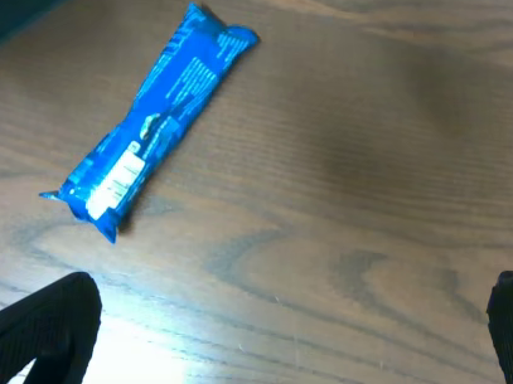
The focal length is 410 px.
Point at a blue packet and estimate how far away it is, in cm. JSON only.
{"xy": [207, 44], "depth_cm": 28.6}
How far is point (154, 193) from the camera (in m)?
0.304
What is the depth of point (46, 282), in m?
0.284
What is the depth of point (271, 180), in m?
0.313
